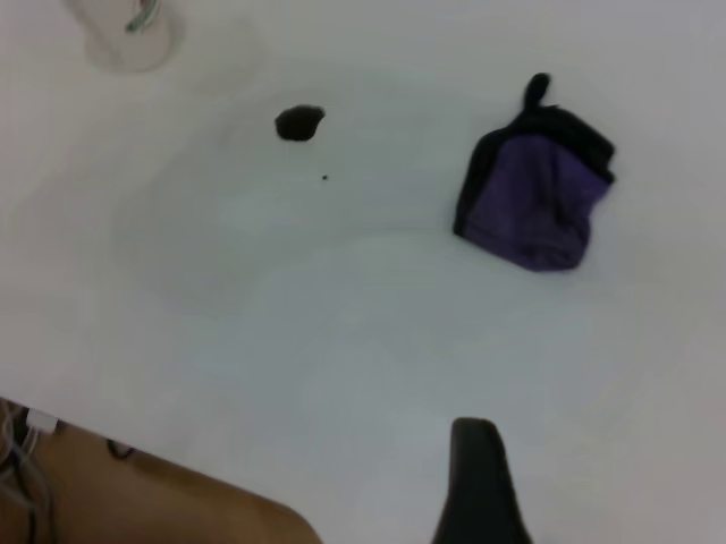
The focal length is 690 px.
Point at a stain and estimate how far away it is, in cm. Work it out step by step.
Location: (296, 125)
Edges: (276, 123), (319, 123)
Apparent size = 319 - 276 = 43 px
True size ≈ 3.6 cm
Distance = focal length · true size / apparent size = 690 · 3.6 / 43 = 57.8 cm
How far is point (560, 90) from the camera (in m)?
0.56
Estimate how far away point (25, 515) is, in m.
0.46
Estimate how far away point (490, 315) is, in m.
0.49
